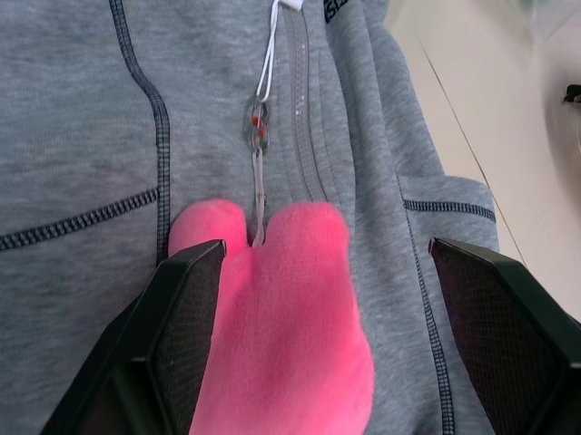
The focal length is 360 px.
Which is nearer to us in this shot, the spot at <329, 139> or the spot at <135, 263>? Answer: spot at <135, 263>
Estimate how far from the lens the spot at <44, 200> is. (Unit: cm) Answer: 11.0
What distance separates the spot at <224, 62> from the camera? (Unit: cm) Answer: 16.3
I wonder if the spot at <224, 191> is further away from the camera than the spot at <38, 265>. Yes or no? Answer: yes
